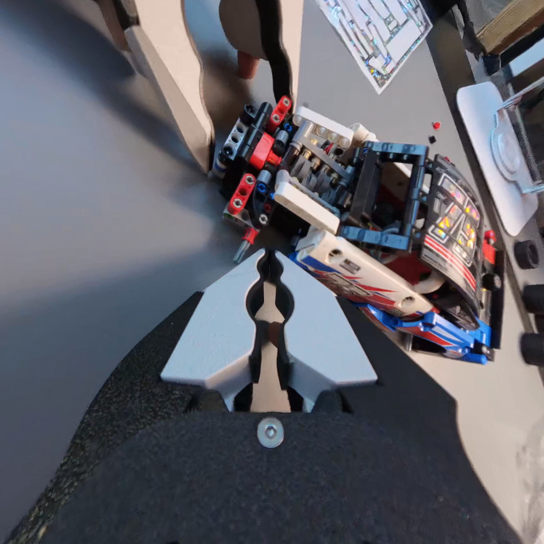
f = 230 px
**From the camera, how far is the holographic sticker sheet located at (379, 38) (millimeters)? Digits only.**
248

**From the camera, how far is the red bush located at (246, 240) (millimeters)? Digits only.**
133

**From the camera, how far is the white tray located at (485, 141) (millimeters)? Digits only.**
334

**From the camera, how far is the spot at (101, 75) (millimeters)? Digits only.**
125

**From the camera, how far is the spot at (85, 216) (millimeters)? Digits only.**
113

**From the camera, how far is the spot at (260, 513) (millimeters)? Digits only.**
39

